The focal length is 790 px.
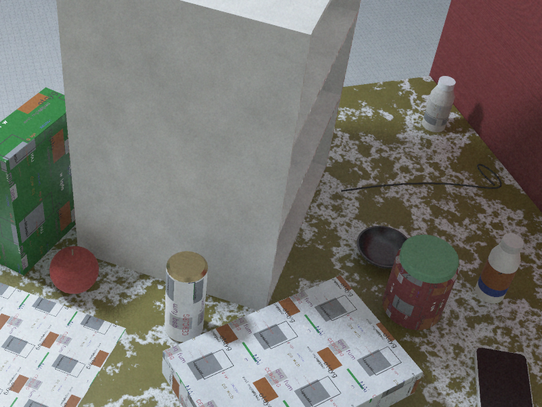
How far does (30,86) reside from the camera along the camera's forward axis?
102.98 inches

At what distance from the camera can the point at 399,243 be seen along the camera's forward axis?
1256 millimetres

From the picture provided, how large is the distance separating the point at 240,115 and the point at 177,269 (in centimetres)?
22.0

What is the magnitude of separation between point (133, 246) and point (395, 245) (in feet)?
1.351

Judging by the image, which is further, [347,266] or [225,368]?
[347,266]

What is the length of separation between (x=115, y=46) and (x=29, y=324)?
1.353ft

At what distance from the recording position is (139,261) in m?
1.152

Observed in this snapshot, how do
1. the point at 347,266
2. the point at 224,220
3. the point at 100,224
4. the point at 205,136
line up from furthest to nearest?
the point at 347,266 → the point at 100,224 → the point at 224,220 → the point at 205,136

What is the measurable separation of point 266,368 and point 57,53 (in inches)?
80.21

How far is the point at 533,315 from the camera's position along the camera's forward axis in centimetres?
119.2

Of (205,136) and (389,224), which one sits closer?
(205,136)

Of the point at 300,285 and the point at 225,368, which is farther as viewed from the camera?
the point at 300,285

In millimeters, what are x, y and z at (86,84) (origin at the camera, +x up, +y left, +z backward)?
(144, 224, -963)

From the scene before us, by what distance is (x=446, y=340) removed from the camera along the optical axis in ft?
3.735

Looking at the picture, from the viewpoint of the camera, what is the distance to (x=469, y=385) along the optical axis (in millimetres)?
1087

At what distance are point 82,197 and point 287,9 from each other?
0.421 metres

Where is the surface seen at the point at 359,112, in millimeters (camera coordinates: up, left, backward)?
(174, -168, -1513)

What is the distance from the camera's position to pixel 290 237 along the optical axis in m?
1.244

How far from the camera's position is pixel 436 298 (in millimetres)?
1093

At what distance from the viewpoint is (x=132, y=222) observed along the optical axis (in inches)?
43.37

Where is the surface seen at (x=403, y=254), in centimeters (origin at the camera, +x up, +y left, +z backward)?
(-7.0, -18.2, -108.9)

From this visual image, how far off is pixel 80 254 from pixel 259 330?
0.891 ft

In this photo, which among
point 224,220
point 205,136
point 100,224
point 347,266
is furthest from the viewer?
point 347,266
